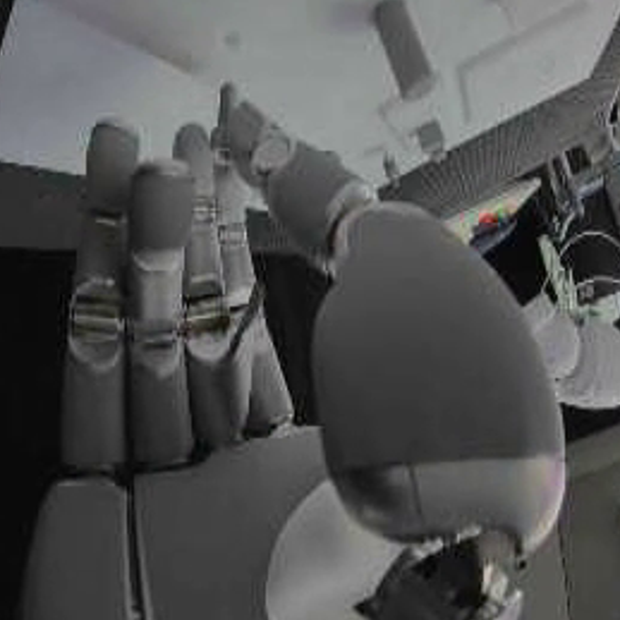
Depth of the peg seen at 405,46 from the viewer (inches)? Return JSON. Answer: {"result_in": 4.3}
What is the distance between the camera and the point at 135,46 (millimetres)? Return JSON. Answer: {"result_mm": 96}
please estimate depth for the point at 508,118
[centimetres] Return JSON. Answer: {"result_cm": 30.0}
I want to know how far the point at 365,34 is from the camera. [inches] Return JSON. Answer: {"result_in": 5.2}
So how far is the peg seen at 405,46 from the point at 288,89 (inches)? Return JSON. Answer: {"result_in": 2.9}
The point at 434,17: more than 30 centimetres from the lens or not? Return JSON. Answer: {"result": false}
